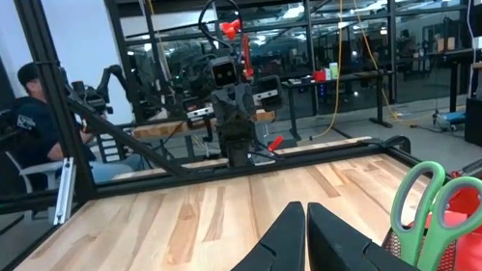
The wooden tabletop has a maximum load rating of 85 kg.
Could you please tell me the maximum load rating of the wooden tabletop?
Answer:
85 kg
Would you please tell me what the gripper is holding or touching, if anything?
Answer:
The gripper does not appear to be holding anything.
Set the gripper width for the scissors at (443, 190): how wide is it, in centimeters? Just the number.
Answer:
7.8
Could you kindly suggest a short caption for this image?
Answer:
Robot workstation in a workshop
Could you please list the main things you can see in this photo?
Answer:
There is a wooden tabletop in a black frame, a mesh holder with green-handled scissors, robotic equipment, a seated person, and workbenches in the background.
